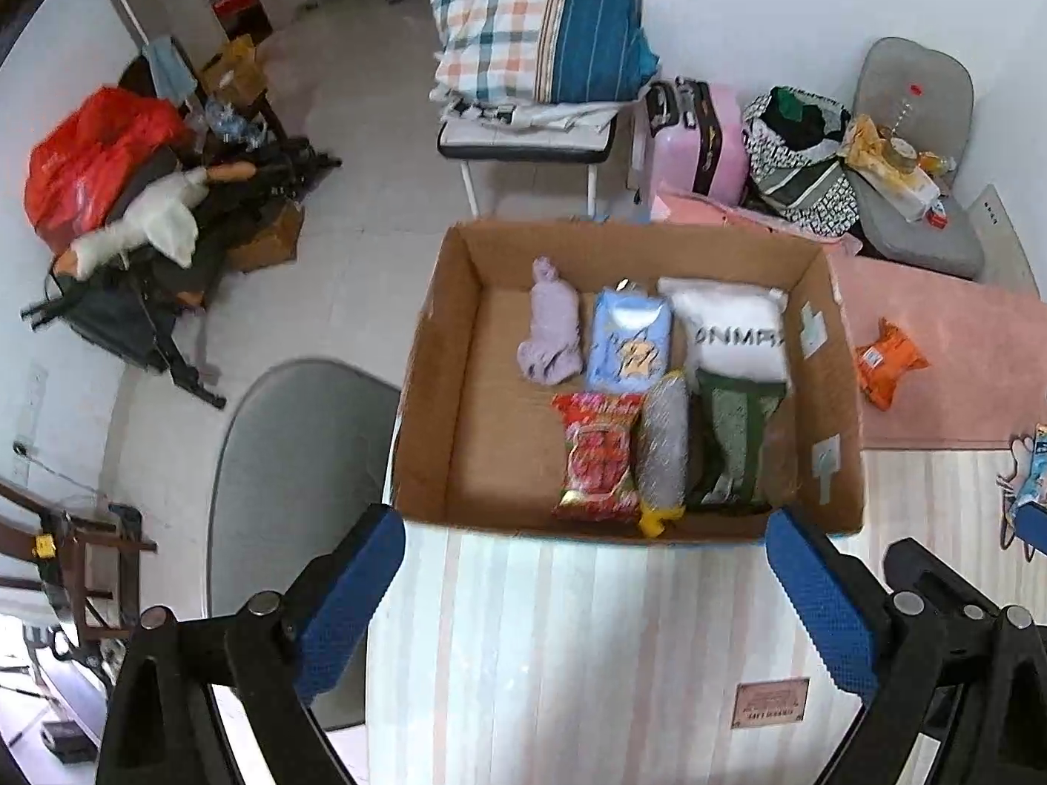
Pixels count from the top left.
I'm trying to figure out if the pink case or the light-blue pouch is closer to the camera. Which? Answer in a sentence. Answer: Between the pink case and the light-blue pouch, the one closer to the camera is the light-blue pouch.
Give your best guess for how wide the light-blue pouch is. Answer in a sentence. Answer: Edge to edge, the light-blue pouch spans 7.2cm.
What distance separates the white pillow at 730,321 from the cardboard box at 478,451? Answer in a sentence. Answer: The 3D distance between the white pillow at 730,321 and the cardboard box at 478,451 comes to 25.6cm.
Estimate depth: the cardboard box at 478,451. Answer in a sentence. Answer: In this image, the depth of the cardboard box at 478,451 is roughly 41.0cm.
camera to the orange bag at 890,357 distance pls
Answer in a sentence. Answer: Looking through the camera, the orange bag at 890,357 is about 39.9cm away.
